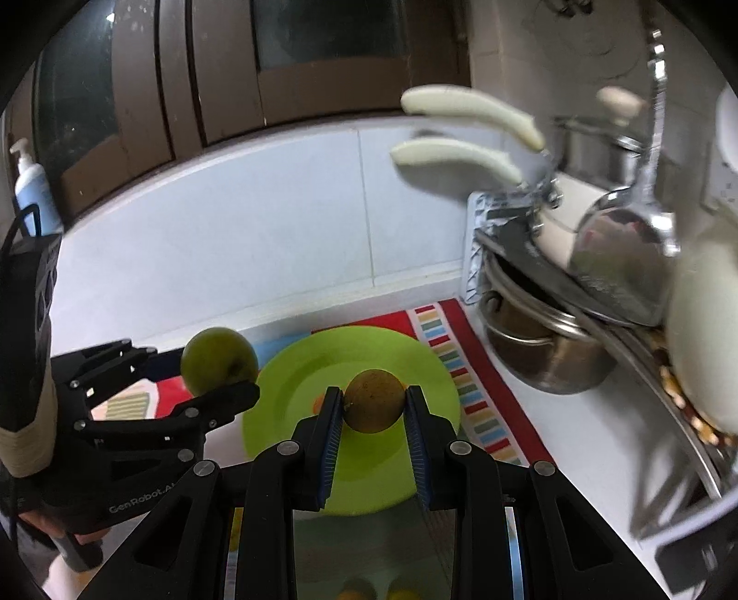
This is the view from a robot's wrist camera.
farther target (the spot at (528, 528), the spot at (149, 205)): The spot at (149, 205)
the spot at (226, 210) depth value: 26cm
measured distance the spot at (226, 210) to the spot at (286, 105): 15cm
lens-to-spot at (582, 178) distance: 17cm
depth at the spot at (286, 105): 25cm
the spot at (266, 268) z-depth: 31cm
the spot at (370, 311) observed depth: 37cm
